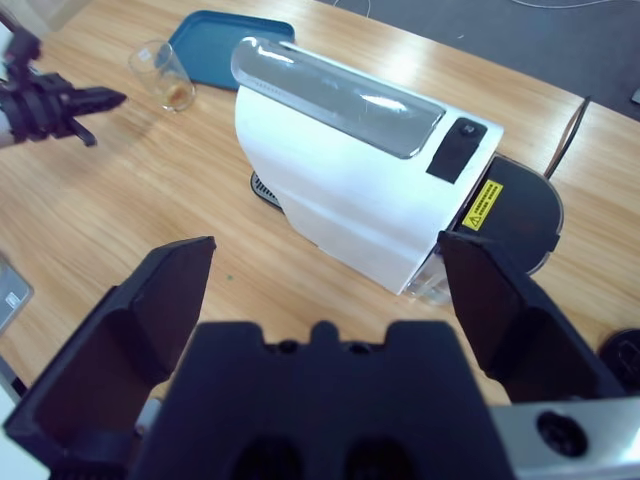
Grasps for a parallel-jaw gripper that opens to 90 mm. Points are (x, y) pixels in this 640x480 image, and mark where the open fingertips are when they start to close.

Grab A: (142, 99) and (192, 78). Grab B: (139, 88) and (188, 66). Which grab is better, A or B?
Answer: B

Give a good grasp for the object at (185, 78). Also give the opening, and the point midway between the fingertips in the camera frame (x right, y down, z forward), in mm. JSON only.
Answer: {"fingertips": [[137, 88], [185, 59]], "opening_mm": 90, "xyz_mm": [-269, -292, 478]}

